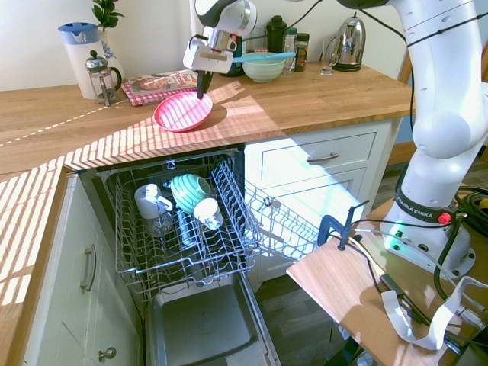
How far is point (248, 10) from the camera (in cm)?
81.5
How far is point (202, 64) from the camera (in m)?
0.930
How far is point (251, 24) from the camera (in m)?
0.841
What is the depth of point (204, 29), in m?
0.904
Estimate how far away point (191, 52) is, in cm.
88.4
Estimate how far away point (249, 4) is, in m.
0.821
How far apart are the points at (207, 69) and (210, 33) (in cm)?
10.3
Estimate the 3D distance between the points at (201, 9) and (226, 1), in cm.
7.7
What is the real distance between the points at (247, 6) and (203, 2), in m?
0.125
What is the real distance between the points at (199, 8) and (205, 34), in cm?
13.2
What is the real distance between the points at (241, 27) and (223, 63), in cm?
18.8
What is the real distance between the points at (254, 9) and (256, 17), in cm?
2.1
